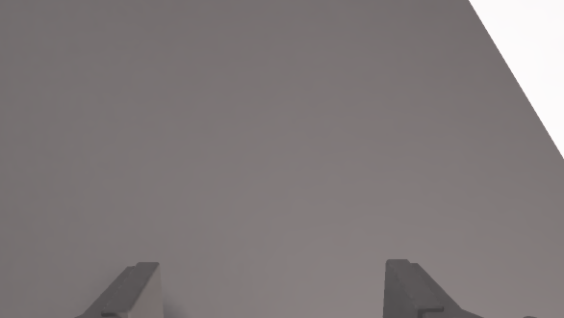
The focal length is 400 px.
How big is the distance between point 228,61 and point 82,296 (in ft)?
0.826

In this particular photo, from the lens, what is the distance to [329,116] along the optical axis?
1.368 feet

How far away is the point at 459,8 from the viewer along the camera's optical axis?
0.527 meters

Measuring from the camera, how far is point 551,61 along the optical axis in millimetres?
1812

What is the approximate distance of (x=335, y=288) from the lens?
35.2cm

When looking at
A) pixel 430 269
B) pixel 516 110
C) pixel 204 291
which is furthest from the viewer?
pixel 516 110

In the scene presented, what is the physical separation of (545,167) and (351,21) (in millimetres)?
280

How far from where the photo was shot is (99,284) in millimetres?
309

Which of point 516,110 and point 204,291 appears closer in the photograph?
point 204,291

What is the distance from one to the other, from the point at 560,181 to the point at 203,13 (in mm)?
443

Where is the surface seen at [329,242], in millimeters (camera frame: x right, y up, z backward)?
(44, -77, -367)

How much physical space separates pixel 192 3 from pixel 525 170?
41.3 centimetres

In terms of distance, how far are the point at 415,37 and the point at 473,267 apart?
0.273 m

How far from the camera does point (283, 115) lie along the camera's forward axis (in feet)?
1.325

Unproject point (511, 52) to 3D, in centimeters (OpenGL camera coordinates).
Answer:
(100.8, 46.7, -176.9)

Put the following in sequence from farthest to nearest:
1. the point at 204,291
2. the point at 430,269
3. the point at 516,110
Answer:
the point at 516,110 > the point at 430,269 > the point at 204,291

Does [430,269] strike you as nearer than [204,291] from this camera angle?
No

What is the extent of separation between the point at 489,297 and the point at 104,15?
1.528 ft

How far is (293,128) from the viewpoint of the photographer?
1.316 ft

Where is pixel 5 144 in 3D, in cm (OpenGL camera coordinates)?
(-22.9, 1.2, -32.9)

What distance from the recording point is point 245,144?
0.382 metres

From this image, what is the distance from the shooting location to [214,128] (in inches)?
14.97
